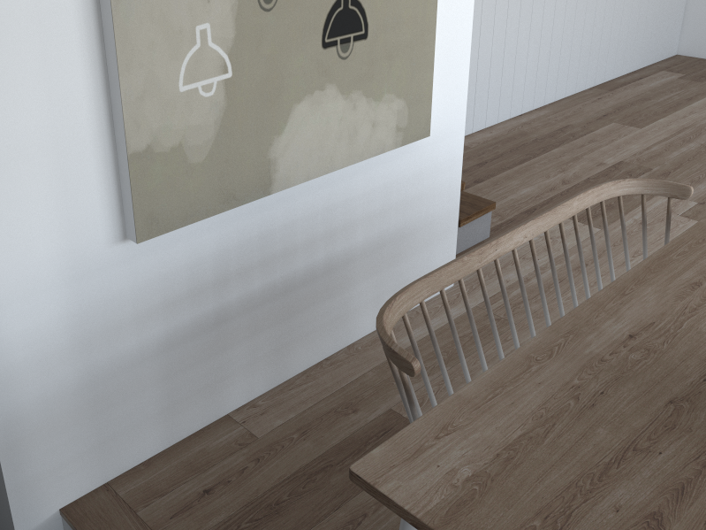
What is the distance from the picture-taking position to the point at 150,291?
2.32 meters

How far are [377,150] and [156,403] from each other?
1147mm

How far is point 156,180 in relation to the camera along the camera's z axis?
83.7 inches

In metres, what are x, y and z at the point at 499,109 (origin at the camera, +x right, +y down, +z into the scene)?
(1.04, -1.12, 5.63)

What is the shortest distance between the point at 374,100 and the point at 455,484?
1.56m

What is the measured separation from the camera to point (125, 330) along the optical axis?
7.55 ft

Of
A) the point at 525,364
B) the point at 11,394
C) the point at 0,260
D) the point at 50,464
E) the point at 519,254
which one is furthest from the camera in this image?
the point at 519,254

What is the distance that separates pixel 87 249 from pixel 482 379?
111 centimetres

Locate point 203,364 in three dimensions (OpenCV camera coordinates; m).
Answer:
(-0.50, 0.33, 2.59)

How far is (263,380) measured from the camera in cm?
285

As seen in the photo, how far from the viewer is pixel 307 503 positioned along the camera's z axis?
242 cm

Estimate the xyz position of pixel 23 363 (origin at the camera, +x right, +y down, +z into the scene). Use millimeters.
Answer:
(-894, 268, 2083)

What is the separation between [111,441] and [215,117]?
105cm

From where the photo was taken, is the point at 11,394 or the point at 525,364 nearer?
the point at 525,364

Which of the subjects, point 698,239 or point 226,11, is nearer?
point 226,11

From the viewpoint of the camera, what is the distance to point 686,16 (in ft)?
24.1

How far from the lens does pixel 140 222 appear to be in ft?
7.01

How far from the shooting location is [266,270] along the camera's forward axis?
105 inches

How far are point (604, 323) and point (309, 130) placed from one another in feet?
3.57

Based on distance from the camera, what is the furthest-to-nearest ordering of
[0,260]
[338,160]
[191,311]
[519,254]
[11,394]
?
[519,254] > [338,160] > [191,311] > [11,394] > [0,260]

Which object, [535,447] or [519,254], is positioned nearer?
[535,447]

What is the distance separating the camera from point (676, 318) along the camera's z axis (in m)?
1.96

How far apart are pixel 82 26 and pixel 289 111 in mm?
729
